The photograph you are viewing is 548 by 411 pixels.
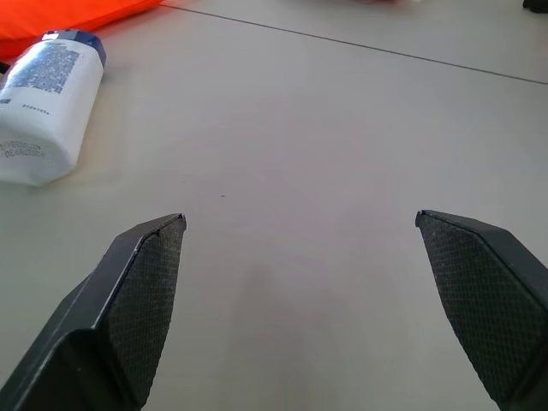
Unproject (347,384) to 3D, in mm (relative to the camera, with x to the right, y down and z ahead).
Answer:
(22, 52, 97)

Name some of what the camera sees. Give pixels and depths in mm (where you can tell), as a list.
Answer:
- pouch [60,17]
- tube [43,112]: 158 mm

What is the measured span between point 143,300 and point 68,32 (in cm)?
21.9

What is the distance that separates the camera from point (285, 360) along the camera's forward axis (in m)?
0.10

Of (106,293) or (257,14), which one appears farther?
(257,14)

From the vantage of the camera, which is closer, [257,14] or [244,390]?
[244,390]

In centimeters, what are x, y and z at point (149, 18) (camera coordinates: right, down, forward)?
(-11.4, -17.5, 31.4)

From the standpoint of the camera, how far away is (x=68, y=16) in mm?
266

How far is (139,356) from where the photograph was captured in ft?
0.21

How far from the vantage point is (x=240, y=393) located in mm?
94

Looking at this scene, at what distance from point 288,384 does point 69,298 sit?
2.65 inches

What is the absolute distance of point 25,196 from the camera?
0.17 metres

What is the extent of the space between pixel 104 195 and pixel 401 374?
145mm

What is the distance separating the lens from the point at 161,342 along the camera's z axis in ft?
0.25

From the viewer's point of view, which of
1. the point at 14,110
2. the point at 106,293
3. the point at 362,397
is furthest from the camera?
the point at 14,110

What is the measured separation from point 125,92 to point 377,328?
215 millimetres

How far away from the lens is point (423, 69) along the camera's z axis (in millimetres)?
238

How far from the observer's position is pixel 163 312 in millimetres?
80
